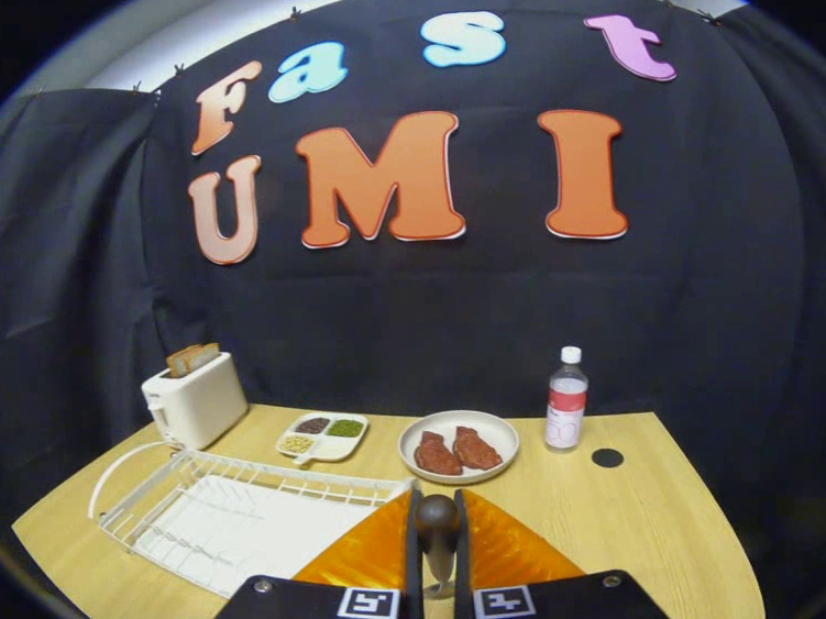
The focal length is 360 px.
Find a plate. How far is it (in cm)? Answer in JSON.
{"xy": [495, 431], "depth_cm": 60.7}
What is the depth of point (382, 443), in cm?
60.8
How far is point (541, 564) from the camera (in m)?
0.081
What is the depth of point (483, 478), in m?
0.477
